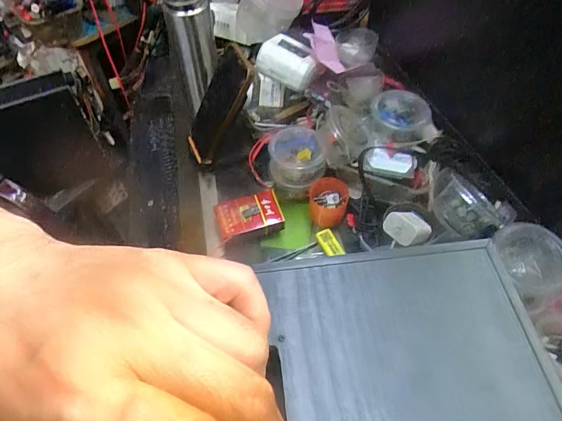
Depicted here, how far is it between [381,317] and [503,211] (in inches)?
15.34

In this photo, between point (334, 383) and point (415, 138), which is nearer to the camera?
point (334, 383)

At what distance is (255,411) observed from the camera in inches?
5.03

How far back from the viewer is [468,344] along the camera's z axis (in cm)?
21.8

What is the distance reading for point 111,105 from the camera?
1.027 metres

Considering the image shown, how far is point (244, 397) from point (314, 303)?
4.44 inches

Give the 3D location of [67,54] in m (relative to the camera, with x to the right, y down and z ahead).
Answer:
(-0.473, -0.346, 0.907)

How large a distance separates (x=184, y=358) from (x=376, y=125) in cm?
50.6

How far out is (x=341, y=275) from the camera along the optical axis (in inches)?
9.69

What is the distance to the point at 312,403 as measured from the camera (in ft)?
0.667

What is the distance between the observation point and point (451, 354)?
215 mm

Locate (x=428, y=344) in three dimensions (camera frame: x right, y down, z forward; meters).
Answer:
(0.079, 0.072, 0.220)

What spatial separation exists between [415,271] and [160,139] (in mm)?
744

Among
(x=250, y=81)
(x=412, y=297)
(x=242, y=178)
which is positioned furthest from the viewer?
(x=242, y=178)

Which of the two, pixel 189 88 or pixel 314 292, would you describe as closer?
pixel 314 292

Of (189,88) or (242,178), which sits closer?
(242,178)

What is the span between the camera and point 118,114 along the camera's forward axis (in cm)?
105.1

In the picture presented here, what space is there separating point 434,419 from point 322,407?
0.054 m

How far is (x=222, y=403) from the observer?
0.125m

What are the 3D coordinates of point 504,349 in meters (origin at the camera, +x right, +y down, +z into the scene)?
(0.117, 0.073, 0.215)

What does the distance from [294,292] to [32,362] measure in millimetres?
143

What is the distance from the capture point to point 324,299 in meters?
0.237

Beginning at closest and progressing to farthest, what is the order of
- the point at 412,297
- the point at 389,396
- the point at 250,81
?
the point at 389,396 < the point at 412,297 < the point at 250,81
